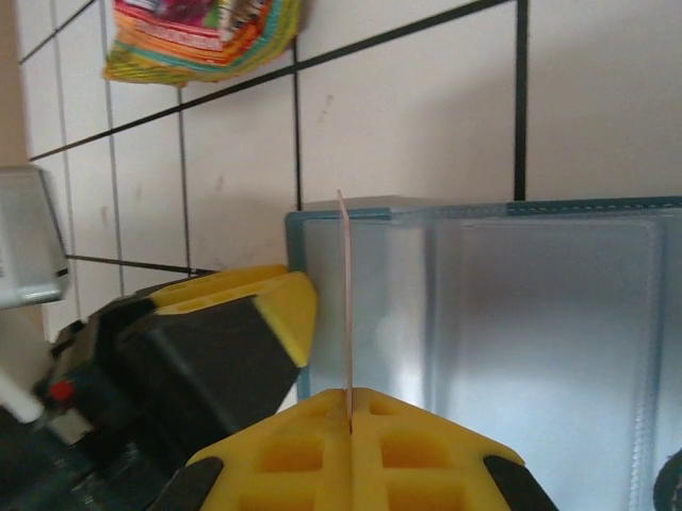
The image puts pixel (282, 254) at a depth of 8 in.
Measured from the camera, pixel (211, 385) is 6 in away.
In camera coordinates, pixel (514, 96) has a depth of 5 in.
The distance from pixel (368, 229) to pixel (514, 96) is 3 in.
